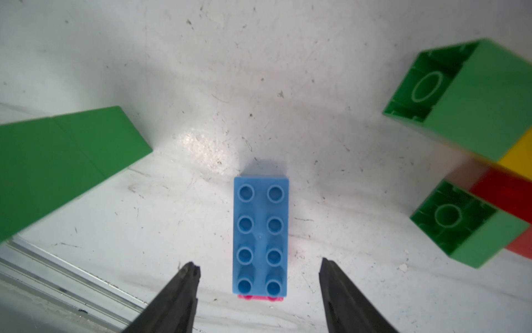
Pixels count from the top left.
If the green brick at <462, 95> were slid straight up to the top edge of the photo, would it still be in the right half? yes
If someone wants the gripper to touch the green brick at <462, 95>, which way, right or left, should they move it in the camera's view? right
